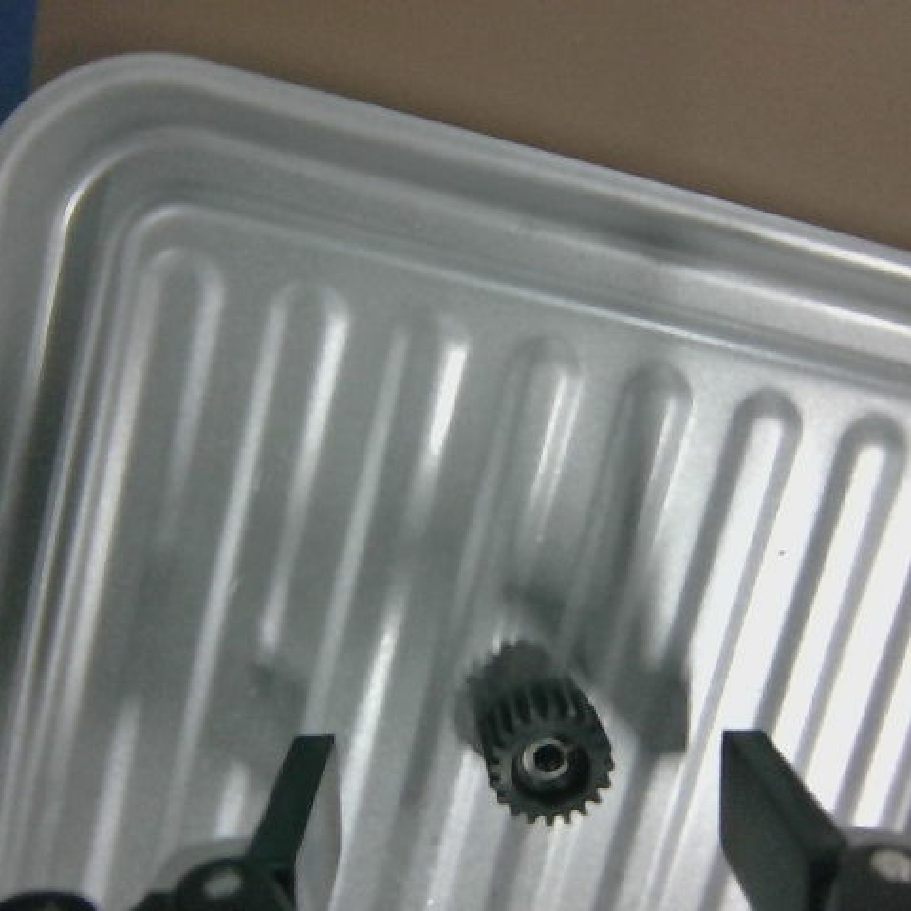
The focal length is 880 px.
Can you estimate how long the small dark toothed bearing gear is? approximately 0.028 m
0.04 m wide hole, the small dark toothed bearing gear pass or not yep
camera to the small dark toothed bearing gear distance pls approximately 0.148 m
